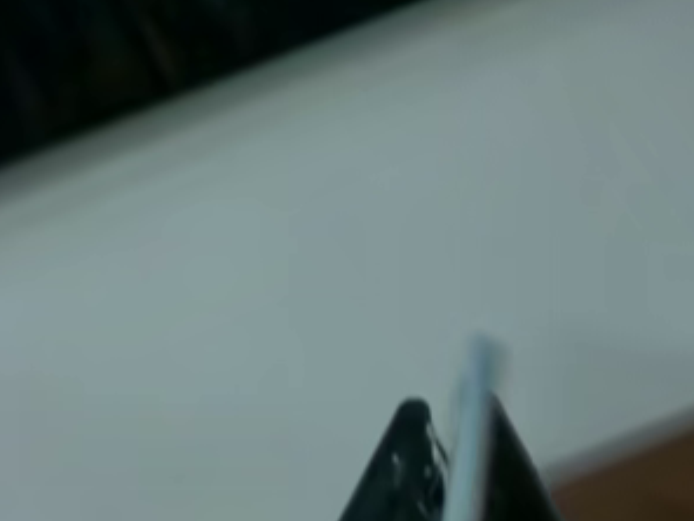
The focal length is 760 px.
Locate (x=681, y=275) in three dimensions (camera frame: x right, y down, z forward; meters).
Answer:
(0.244, 0.011, 0.533)

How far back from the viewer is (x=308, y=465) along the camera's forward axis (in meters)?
0.575

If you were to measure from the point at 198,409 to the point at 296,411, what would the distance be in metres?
0.067

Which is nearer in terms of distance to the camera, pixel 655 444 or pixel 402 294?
pixel 402 294

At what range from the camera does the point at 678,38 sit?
45.3cm

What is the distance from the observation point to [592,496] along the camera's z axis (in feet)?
1.922

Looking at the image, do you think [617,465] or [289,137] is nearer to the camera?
[289,137]

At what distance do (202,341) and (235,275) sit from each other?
0.053m

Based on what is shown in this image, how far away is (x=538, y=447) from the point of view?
23.23 inches

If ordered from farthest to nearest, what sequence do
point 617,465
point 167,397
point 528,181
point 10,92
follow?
point 10,92 → point 617,465 → point 167,397 → point 528,181

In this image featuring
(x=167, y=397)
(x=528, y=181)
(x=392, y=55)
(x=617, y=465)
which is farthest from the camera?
(x=617, y=465)

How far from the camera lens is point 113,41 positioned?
24.59 inches

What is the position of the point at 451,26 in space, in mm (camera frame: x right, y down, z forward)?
(63, -139, 440)

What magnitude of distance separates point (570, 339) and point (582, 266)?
5.9 centimetres

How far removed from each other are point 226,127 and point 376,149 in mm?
91

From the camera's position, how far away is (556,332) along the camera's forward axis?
0.545m

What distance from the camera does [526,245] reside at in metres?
0.511

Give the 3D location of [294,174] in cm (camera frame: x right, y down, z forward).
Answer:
(-3.1, -5.4, 47.6)

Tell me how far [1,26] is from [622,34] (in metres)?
0.471

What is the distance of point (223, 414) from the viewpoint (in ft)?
1.804

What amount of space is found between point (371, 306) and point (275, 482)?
15.9cm

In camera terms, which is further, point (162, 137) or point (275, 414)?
point (275, 414)

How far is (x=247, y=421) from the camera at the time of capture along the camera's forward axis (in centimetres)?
55.4
